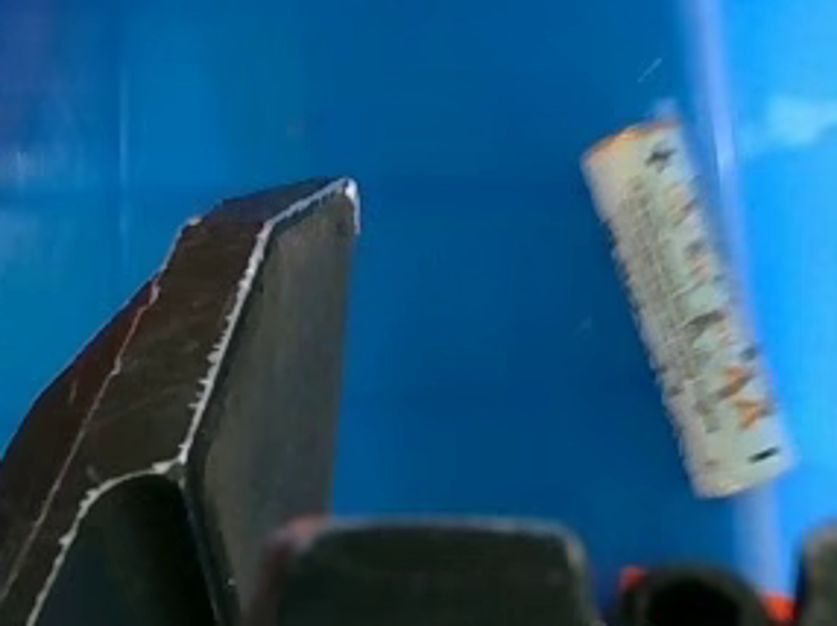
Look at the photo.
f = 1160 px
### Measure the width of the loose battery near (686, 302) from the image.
Approximately 1.3 centimetres.

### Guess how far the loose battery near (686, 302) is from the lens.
Approximately 15.1 centimetres.

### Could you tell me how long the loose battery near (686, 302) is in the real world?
Approximately 5.0 centimetres.

